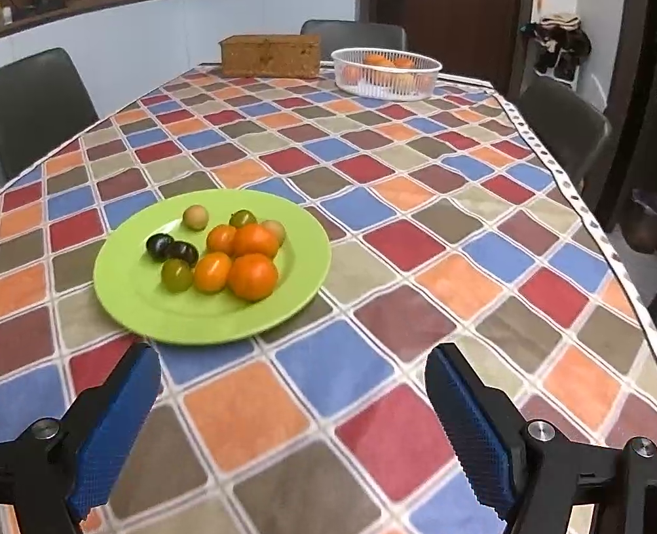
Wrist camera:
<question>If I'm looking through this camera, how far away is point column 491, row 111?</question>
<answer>81.6 cm</answer>
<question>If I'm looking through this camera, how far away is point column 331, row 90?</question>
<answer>84.9 cm</answer>
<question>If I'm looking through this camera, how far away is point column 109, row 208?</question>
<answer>44.1 cm</answer>
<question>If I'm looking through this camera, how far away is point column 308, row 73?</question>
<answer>92.1 cm</answer>
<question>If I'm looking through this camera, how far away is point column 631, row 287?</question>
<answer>36.0 cm</answer>
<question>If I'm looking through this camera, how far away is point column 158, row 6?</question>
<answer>144.5 cm</answer>
